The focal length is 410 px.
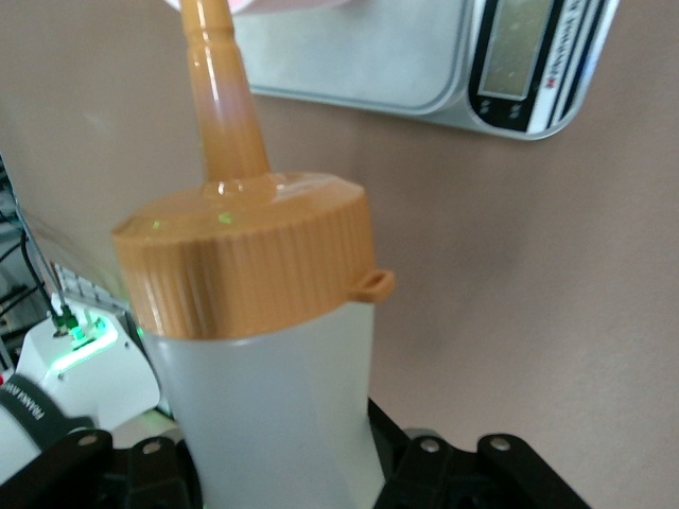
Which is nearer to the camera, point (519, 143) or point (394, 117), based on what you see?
point (519, 143)

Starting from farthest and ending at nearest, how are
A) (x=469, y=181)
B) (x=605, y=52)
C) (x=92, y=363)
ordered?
(x=92, y=363) > (x=469, y=181) > (x=605, y=52)

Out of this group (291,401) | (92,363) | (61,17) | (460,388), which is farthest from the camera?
(92,363)

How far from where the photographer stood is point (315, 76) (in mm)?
224

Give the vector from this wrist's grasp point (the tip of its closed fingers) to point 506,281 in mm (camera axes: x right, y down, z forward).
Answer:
(112, -44, 89)

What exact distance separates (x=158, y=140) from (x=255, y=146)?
0.319 m

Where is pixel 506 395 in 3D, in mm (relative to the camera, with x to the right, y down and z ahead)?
(115, 97, 285)

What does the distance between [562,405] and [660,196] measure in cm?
14.5

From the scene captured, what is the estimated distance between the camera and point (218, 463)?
105 mm

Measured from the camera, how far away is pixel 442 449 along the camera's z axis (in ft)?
0.361

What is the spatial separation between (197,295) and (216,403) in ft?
0.097

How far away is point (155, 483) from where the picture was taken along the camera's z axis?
0.324 feet

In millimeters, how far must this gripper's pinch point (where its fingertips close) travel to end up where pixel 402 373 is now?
176

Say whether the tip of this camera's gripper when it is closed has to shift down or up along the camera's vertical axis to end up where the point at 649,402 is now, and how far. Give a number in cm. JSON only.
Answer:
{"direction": "down", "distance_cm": 2.6}

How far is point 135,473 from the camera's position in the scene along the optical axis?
0.329 feet

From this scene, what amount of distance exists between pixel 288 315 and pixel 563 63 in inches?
6.89

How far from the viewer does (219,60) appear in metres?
0.090

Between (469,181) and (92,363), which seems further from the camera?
(92,363)

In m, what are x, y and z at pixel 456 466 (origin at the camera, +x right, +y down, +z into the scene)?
(0.029, 0.053, 0.104)

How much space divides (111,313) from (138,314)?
1.799ft

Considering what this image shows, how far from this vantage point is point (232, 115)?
9.0 cm

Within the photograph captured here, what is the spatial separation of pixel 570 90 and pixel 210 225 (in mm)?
179

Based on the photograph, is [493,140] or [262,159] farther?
[493,140]

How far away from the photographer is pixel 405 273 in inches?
11.35

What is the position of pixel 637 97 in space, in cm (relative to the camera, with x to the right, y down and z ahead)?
(13.5, -7.3, 18.7)

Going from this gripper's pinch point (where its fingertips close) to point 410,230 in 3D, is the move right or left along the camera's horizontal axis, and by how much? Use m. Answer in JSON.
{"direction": "right", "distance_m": 0.056}

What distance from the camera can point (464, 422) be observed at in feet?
1.030
